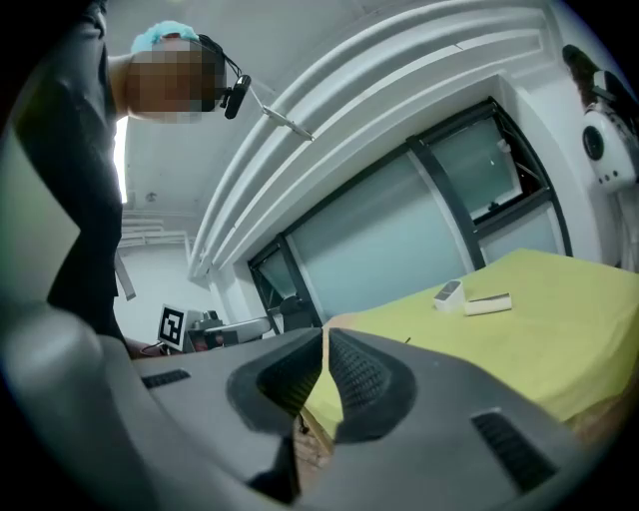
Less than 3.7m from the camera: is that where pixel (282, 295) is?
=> yes
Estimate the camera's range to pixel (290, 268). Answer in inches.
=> Maybe 69.3in.
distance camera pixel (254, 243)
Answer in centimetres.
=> Roughly 175.6cm from the viewpoint.
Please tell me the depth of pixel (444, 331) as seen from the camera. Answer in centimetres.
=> About 40.1cm from the camera.
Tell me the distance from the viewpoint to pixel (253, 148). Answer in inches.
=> About 31.5in from the camera.
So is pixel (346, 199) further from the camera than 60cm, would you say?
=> yes
